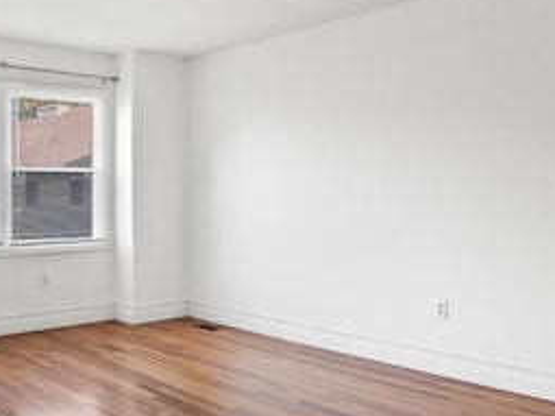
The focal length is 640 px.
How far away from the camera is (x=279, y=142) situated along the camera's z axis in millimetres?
5646

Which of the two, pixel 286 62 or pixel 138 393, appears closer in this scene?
pixel 138 393

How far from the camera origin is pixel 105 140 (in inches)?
250

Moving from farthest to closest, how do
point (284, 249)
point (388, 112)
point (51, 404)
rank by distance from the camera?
point (284, 249), point (388, 112), point (51, 404)

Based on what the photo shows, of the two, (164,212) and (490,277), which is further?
(164,212)

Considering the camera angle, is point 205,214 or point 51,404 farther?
point 205,214

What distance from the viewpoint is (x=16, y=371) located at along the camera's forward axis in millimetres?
4552

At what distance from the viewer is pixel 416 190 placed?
4.62 meters

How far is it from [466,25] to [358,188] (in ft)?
4.73

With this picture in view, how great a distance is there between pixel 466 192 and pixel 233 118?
2.54m

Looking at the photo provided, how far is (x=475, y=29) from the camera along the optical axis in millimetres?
4256

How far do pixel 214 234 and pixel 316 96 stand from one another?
72.1 inches

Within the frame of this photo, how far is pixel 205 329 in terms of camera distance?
19.5 feet

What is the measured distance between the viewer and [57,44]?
5.87 meters

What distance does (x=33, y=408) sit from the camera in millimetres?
3784

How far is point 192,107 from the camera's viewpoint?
21.4 feet

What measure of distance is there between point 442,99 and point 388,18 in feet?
2.59

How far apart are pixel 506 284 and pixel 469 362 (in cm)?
61

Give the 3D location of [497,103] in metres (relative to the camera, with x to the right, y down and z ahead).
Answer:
(1.41, -0.68, 4.16)

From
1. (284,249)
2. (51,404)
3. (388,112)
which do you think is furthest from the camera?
(284,249)

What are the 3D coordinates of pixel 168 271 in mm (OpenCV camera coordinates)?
(-1119, 637, 6475)

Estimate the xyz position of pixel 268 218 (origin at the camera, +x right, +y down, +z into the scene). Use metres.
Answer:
(-0.09, 0.09, 5.77)

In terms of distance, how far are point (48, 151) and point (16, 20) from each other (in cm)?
137
